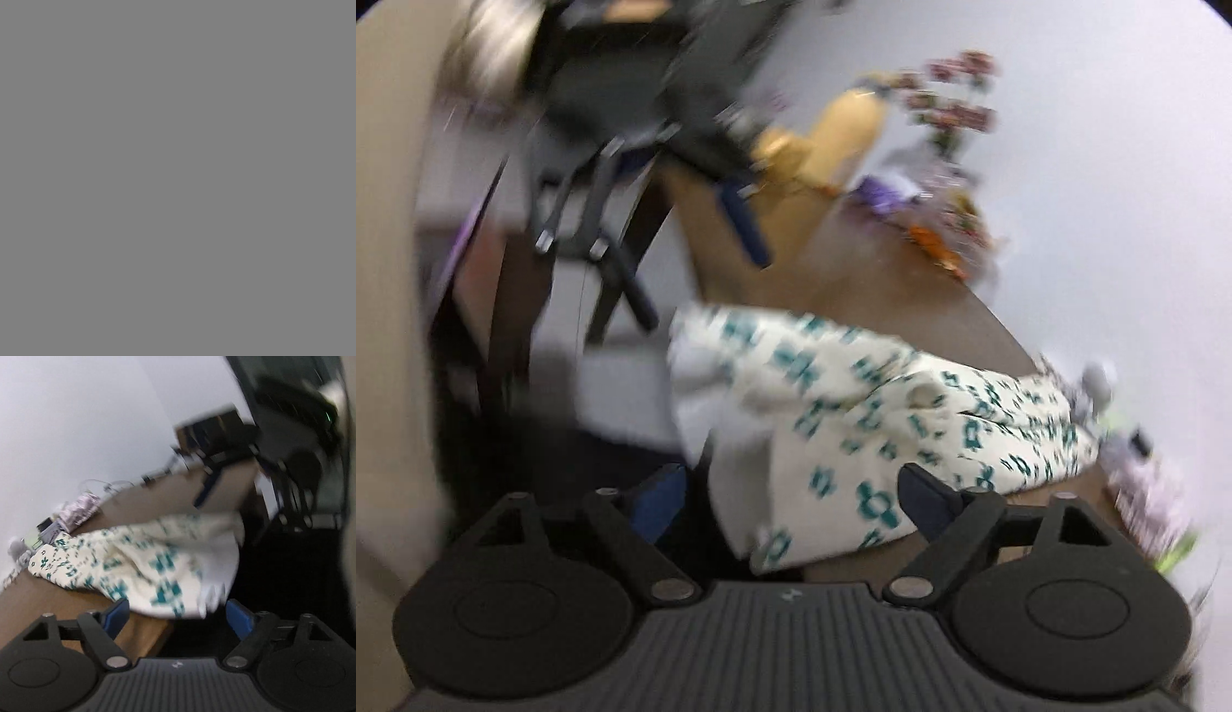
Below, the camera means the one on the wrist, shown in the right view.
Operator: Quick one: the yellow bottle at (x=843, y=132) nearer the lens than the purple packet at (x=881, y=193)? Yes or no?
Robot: yes
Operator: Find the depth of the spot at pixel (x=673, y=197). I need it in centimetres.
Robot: roughly 39.2 cm
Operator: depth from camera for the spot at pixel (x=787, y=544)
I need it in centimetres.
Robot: roughly 16.6 cm
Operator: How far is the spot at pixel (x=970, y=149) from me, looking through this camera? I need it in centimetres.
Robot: roughly 101.1 cm
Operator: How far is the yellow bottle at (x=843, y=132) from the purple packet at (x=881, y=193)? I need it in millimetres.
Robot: roughly 233 mm
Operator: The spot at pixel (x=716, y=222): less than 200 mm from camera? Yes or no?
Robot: no
